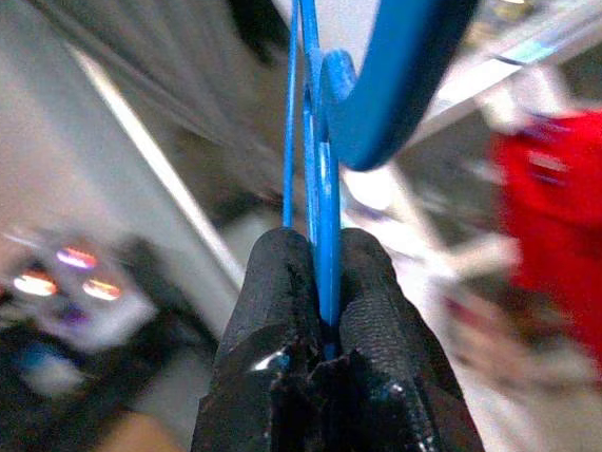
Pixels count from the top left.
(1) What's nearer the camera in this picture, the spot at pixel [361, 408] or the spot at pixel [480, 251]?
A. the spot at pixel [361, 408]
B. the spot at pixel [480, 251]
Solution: A. the spot at pixel [361, 408]
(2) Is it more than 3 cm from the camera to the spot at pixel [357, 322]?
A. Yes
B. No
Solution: A. Yes
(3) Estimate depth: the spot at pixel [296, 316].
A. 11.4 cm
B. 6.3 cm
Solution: B. 6.3 cm
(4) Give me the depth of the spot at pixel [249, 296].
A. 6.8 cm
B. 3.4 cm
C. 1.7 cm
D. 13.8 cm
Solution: A. 6.8 cm
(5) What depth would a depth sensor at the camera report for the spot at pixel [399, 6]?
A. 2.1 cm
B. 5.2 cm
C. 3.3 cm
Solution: B. 5.2 cm
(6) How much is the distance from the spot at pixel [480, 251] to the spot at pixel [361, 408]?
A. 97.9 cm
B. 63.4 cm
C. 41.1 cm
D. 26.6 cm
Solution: A. 97.9 cm
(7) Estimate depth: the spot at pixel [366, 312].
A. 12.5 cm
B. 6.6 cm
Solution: B. 6.6 cm
